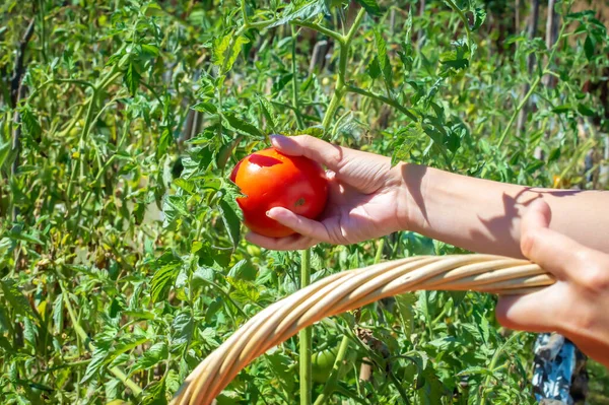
Prompt: Does the red tomato at (278,189) measure less than 60 millimeters from side to side?
Response: nope

